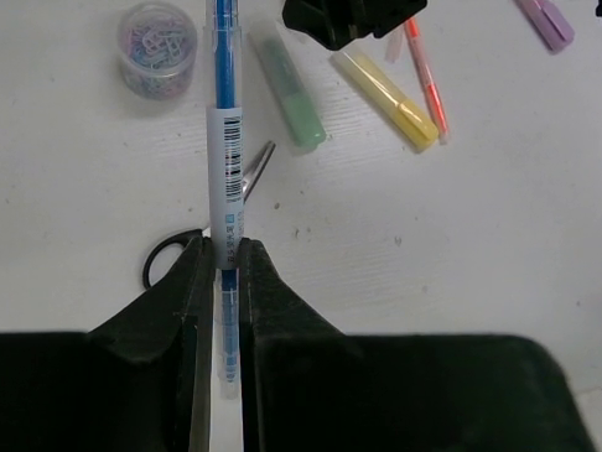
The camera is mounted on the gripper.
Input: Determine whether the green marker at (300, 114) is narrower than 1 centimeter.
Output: No.
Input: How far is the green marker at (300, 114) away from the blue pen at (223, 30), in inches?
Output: Around 11.5 inches, point to point.
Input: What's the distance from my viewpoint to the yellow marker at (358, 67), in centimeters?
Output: Roughly 42.8 centimeters.
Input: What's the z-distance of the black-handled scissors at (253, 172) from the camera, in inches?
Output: Depth: 15.8 inches.
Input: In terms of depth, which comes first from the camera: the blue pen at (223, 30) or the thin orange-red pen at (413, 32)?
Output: I'd say the blue pen.
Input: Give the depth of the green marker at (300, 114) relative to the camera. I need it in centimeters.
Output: Its depth is about 40.5 centimeters.
